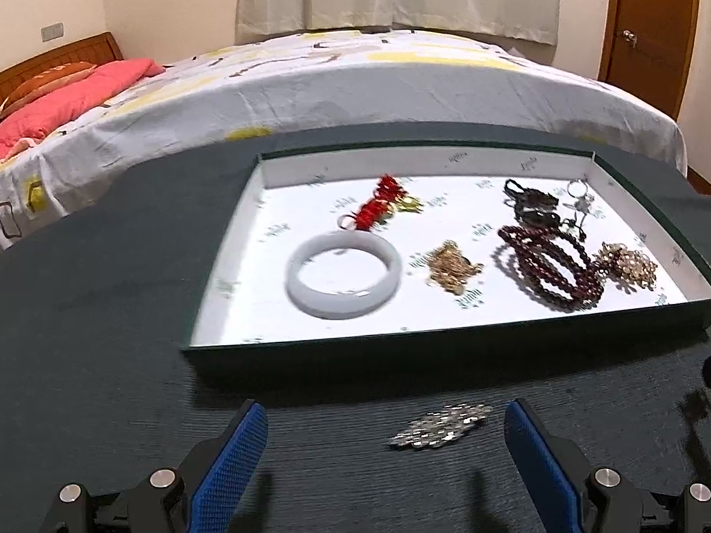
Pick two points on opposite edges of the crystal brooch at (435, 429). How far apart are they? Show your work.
True size ≈ 4.6 cm
Edges: (391, 448), (490, 406)
Size in the image = √((490 - 391)² + (448 - 406)²) = 108 px
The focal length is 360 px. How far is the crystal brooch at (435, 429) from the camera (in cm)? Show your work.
Distance from the camera = focal length × true size / size in the image = 360 × 4.6 / 108 = 15.3 cm
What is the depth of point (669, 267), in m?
0.22
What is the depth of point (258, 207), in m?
0.27
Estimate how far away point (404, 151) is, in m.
0.29
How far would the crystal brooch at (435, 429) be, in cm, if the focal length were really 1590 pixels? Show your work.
Distance from the camera = focal length × true size / size in the image = 1590 × 4.6 / 108 = 67.7 cm
